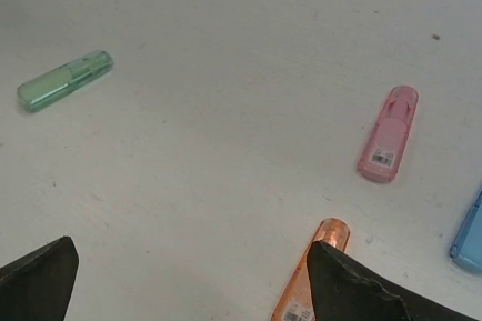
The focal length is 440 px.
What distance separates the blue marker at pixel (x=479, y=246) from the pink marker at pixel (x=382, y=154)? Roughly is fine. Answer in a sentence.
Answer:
The straight-line distance between the blue marker at pixel (x=479, y=246) and the pink marker at pixel (x=382, y=154) is 8 cm.
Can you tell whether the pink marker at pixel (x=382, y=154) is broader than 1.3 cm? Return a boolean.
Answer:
true
